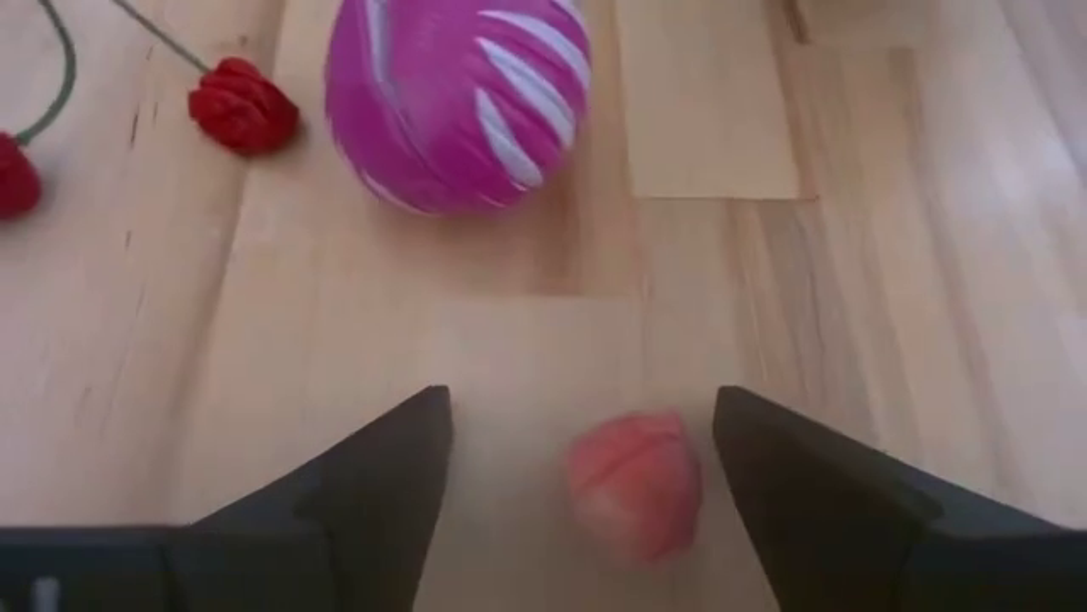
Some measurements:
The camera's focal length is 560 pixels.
Across, is the small pink knobbly toy fruit bigger than 1 centimeter?
(A) Yes
(B) No
Answer:
(A)
What's nearer the camera in this picture, the purple striped ball or the wooden desk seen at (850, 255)?
(A) the purple striped ball
(B) the wooden desk
Answer:
(A)
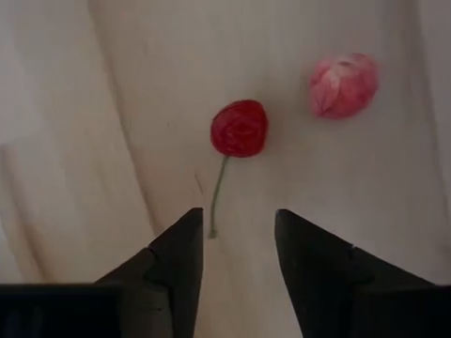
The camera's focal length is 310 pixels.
Across, is the red cherry bigger than 5 centimeters?
(A) No
(B) Yes
Answer:
(A)
What's nearer the camera in this picture, the red cherry or the thin green stem?
(A) the thin green stem
(B) the red cherry
Answer:
(B)
